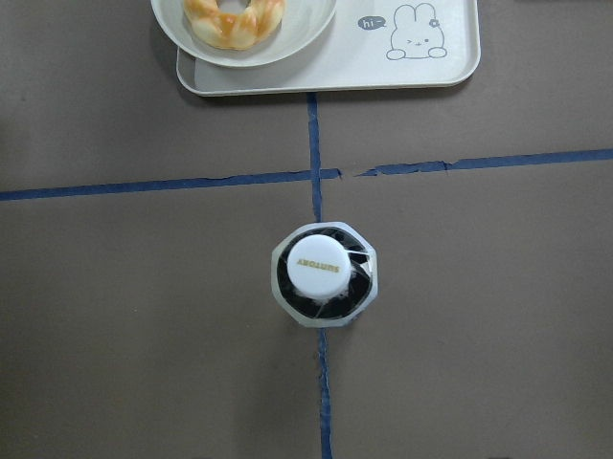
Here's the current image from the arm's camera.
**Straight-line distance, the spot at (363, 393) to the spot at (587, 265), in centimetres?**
23.2 centimetres

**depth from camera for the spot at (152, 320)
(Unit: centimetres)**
42.9 centimetres

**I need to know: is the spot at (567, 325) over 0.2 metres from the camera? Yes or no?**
yes

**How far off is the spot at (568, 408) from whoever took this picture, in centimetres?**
37.7 centimetres

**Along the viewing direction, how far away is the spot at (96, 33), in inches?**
19.6 inches

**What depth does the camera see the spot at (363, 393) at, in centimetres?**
39.6 centimetres

